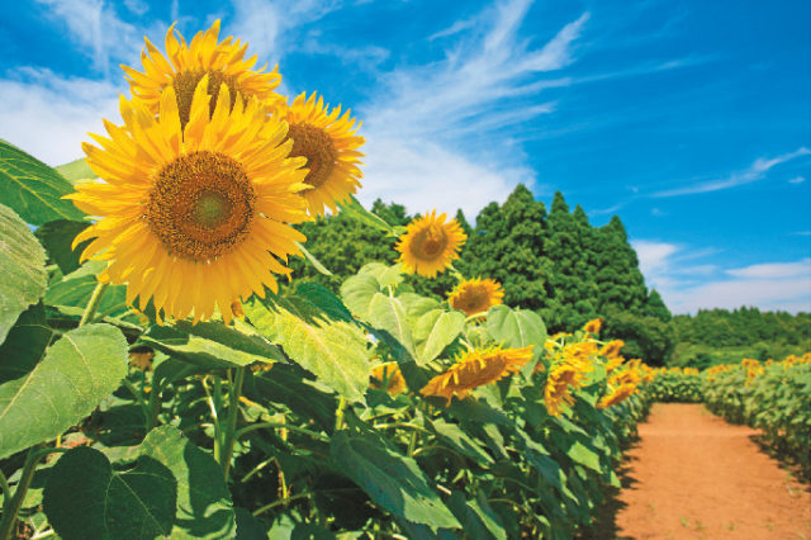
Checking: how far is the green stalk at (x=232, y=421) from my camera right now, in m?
Maybe 0.765 metres.
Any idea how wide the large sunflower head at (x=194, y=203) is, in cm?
I'd put it at 23.9 centimetres.
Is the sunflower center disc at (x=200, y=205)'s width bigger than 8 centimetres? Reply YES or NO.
YES
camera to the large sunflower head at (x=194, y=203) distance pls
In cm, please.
I'd say 61.0 centimetres.
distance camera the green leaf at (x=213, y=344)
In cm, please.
Looks like 55.6 centimetres.
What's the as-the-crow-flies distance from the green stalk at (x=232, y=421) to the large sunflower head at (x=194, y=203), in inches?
About 11.8 inches, straight-line.
